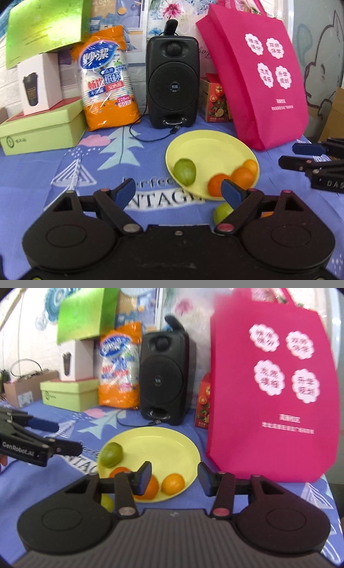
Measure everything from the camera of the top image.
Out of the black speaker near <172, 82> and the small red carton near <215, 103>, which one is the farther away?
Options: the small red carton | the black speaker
the small red carton
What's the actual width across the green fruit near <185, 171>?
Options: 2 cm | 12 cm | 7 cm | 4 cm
4 cm
